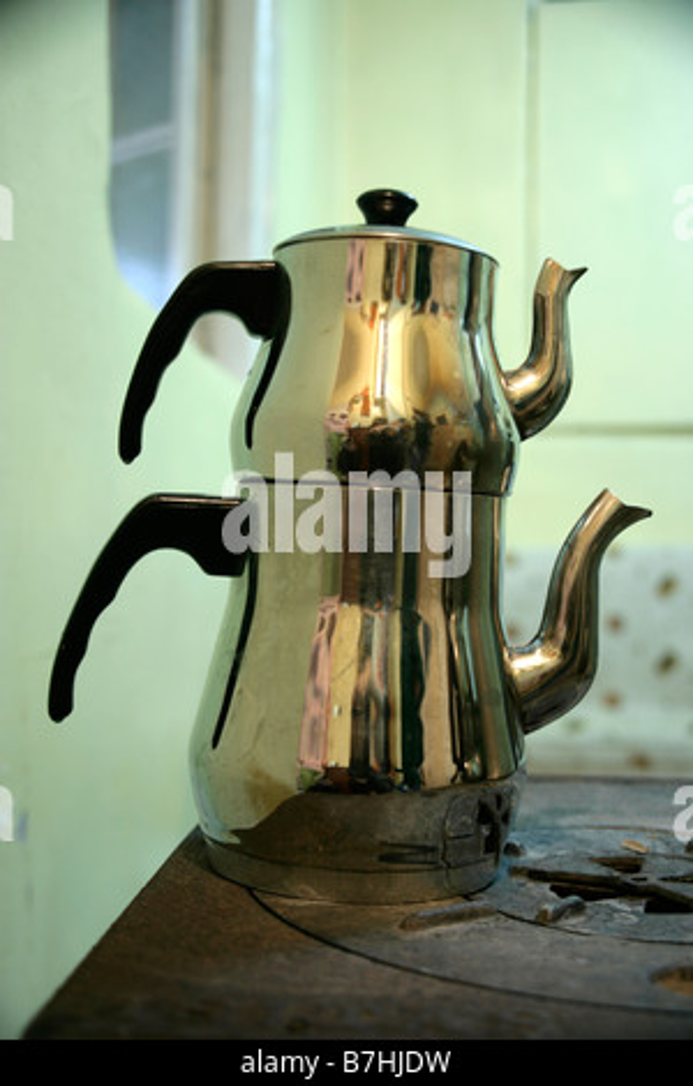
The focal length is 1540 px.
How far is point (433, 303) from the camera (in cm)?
63.7
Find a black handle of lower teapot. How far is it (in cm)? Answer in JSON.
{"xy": [125, 553], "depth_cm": 63.0}
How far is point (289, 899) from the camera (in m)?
0.621
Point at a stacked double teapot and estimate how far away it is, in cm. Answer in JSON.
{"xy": [368, 564], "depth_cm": 61.9}
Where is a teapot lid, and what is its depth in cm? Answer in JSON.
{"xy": [384, 222], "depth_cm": 66.3}
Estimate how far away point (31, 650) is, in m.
0.671
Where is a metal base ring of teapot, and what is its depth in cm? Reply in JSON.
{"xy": [377, 844], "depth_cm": 60.7}
